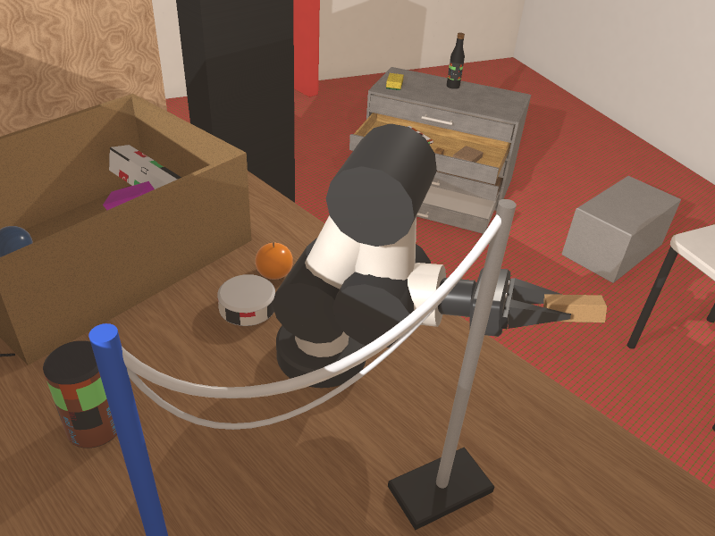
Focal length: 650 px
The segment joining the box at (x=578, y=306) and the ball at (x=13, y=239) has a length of 83 centimetres.
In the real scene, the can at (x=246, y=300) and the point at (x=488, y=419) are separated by 38 centimetres, point to point.
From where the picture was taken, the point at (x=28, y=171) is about 106 centimetres away.
